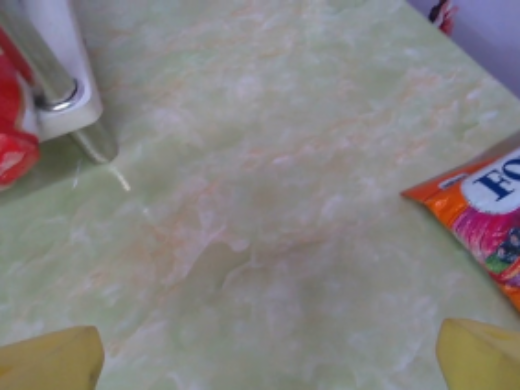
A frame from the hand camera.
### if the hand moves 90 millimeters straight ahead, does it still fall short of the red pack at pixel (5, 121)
Yep.

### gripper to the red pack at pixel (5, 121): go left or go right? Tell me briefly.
left

